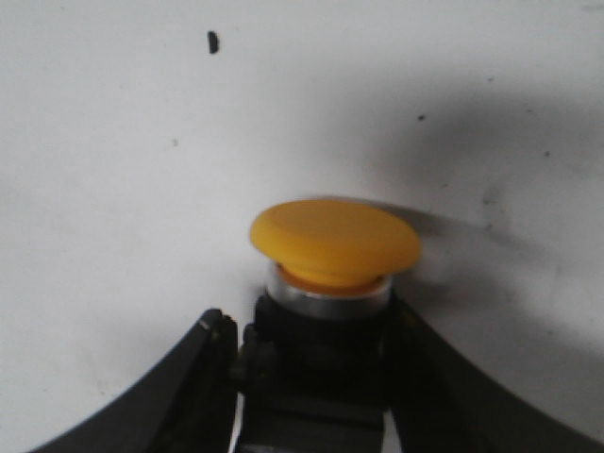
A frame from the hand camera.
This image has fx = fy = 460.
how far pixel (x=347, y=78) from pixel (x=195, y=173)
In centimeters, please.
The distance is about 5.2 centimeters.
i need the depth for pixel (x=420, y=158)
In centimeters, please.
Close to 12.6 centimeters.
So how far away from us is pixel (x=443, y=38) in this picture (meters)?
0.121 meters from the camera.
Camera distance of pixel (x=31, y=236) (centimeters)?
15.4 centimeters, roughly.
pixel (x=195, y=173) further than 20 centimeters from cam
no
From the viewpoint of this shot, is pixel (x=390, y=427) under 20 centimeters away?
yes
